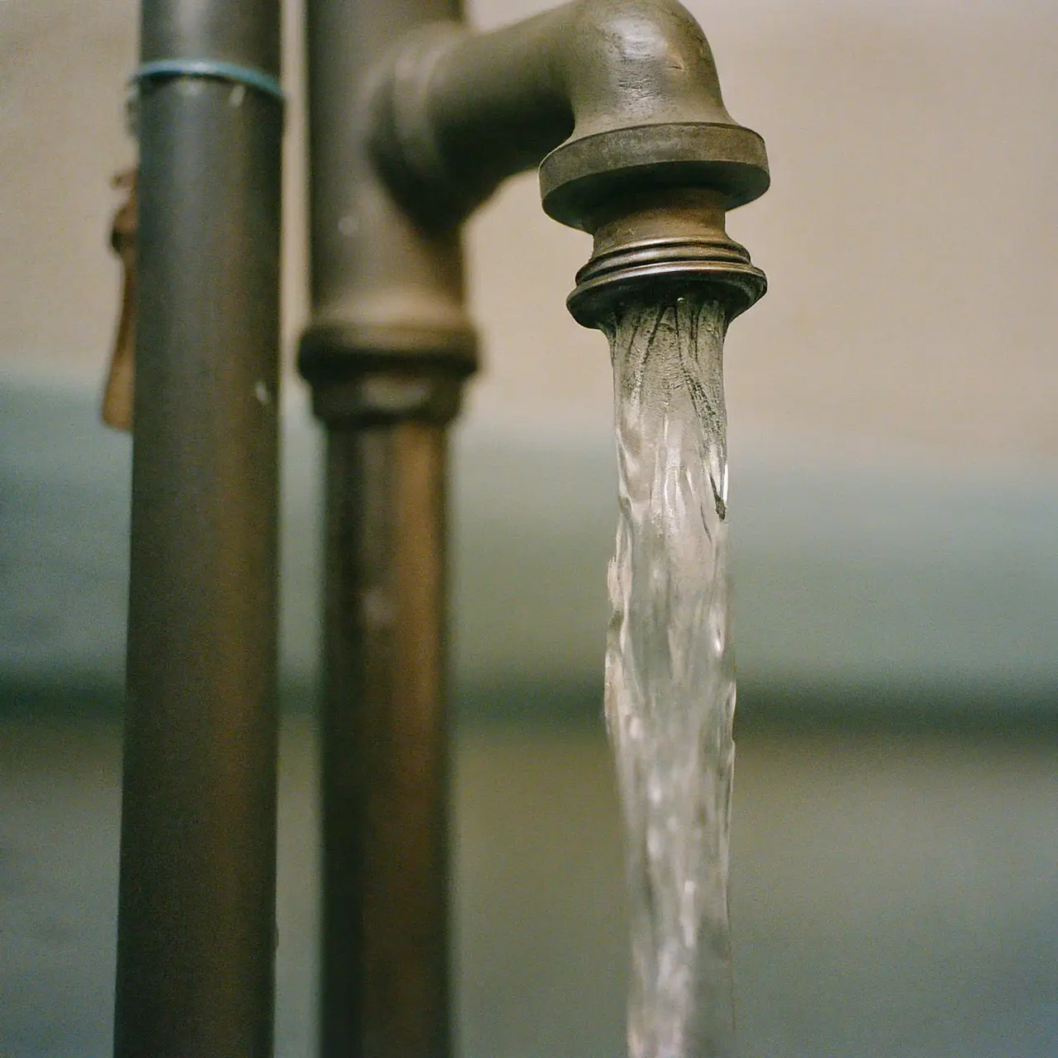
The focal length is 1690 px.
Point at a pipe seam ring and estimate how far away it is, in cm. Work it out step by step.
Location: (212, 73)
Opposite edges: (140, 67), (282, 85)
Apparent size = sqrt((282 - 140)^2 + (85 - 67)^2) = 143 px
Actual size: about 2.8 cm
Distance = focal length * actual size / apparent size = 1690 * 2.8 / 143 = 33.1 cm
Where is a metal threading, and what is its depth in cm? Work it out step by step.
Location: (664, 254)
Opposite edges: (577, 273), (744, 248)
Apparent size = sqrt((744 - 577)^2 + (273 - 248)^2) = 169 px
Actual size: about 2.9 cm
Distance = focal length * actual size / apparent size = 1690 * 2.9 / 169 = 29.0 cm
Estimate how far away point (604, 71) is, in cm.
29.9
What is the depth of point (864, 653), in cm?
39.6
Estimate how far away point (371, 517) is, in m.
0.36
